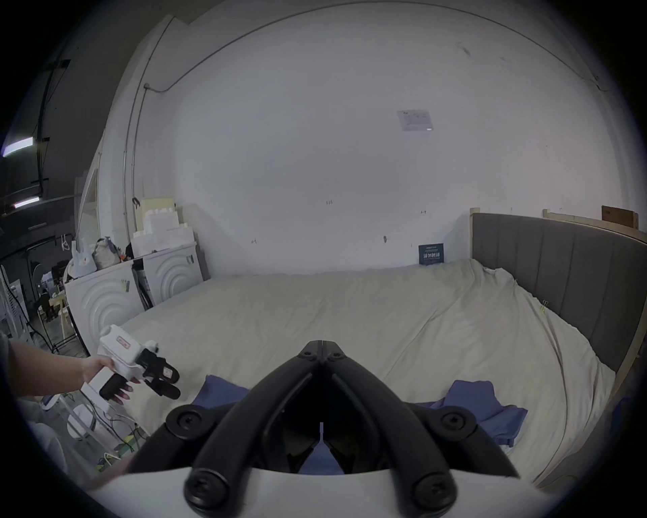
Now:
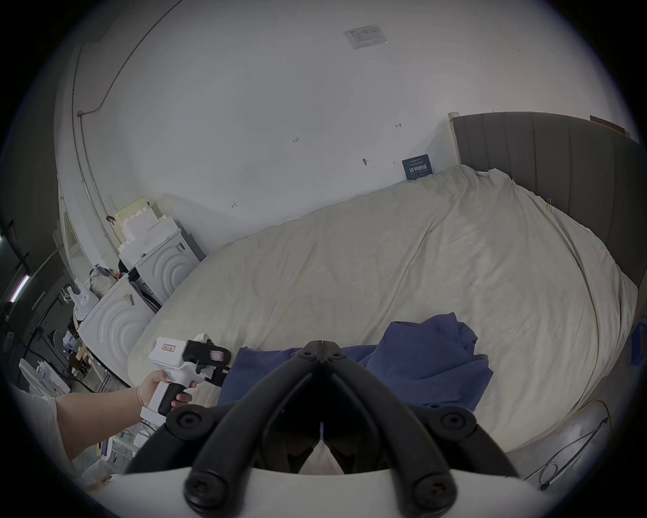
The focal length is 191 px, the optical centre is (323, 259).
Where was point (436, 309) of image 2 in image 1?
[424, 389]
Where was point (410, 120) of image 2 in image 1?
[435, 209]
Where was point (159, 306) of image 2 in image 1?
[151, 305]
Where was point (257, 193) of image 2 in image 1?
[279, 238]
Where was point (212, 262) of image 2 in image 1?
[215, 287]
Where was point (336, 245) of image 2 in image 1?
[343, 312]
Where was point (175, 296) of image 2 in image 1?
[170, 304]
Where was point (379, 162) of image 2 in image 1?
[398, 242]
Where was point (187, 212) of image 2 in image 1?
[207, 230]
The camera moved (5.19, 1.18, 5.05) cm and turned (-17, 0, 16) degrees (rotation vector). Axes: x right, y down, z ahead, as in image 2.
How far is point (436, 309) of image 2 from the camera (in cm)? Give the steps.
Match in image 1: (424, 389)
Lens distortion: too large to triangulate
Estimated depth ≈ 30.4 cm
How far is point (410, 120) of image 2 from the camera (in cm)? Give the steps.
Match in image 1: (435, 209)
Lens distortion: too large to triangulate
Estimated depth ≈ 84.8 cm
